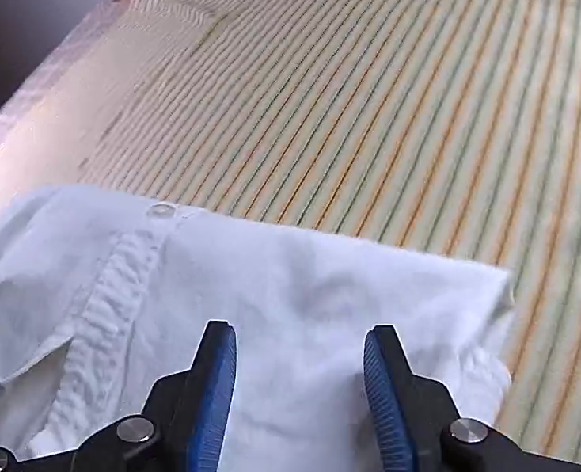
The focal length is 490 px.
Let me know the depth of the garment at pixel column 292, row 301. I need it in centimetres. 15.4 cm.
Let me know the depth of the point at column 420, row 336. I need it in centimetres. 13.2 cm.
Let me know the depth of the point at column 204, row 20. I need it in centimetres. 36.5 cm.
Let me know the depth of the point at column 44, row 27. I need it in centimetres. 87.6 cm.
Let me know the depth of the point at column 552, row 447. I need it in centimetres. 12.5 cm.
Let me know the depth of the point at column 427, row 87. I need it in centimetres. 22.7 cm.
